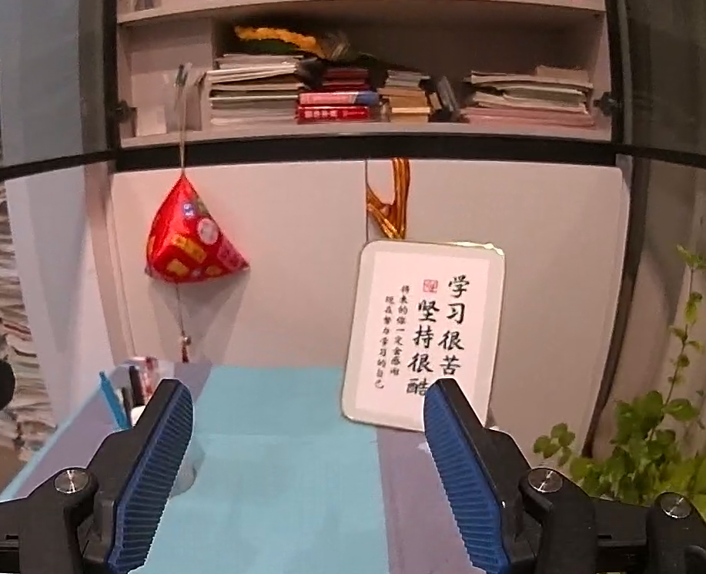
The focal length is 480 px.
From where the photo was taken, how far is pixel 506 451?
0.312 ft

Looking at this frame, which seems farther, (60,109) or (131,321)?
(131,321)

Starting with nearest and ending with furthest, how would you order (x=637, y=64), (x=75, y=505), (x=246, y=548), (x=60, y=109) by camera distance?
1. (x=75, y=505)
2. (x=246, y=548)
3. (x=60, y=109)
4. (x=637, y=64)

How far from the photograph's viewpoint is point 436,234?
882 millimetres

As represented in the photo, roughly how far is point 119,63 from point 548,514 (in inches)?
40.54

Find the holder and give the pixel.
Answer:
(185, 470)

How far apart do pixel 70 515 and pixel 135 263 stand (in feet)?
3.099

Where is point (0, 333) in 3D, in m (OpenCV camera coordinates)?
(-0.965, 0.142, 1.042)

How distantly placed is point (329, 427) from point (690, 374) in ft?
2.248

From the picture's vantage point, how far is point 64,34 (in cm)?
66.0

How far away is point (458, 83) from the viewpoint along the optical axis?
101.0cm

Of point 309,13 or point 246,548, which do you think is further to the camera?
point 309,13

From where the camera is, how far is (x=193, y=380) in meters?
0.699

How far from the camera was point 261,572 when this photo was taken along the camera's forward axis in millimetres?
371

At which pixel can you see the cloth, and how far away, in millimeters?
(269,547), 403 millimeters

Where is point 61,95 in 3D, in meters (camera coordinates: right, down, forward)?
(-0.518, -0.342, 0.685)

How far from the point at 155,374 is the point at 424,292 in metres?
0.340

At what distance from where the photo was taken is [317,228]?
0.881 m

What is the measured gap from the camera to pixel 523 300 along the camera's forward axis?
92.1 cm
